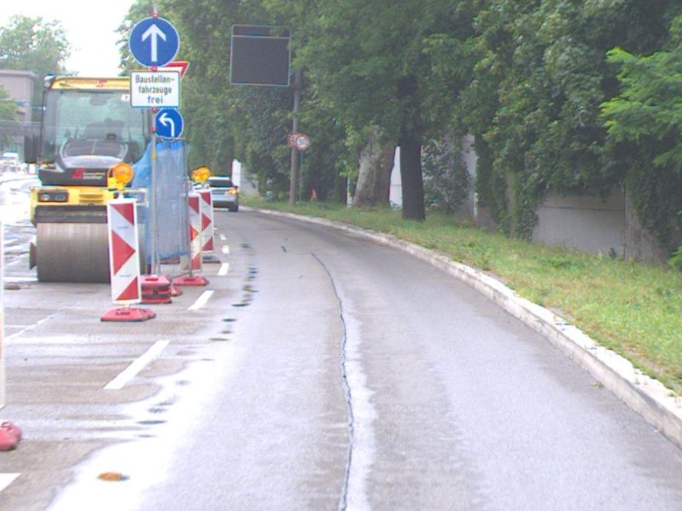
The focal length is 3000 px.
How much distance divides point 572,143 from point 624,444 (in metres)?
33.2

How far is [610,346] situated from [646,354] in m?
1.02

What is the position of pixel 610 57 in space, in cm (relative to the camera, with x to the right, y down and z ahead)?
(406, -298, 4512)

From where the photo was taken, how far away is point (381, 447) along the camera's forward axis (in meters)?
16.9

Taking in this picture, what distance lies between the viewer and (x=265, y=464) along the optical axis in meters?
15.7

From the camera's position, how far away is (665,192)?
53542mm

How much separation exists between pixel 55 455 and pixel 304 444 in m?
1.38

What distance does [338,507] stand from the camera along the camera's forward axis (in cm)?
1358

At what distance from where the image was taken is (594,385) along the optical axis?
21502 mm

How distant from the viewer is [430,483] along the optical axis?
14736mm

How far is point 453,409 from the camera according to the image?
19251 millimetres

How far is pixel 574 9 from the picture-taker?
4517 centimetres

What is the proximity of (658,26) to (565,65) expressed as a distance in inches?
159

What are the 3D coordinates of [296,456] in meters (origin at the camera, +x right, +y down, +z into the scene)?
(-0.24, 1.07, 16.06)

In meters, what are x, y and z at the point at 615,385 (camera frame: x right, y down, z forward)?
(1.97, 0.93, 21.59)

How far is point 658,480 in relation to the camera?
15.1 metres

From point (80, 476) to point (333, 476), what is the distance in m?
1.26

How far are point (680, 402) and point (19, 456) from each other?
14.4 ft
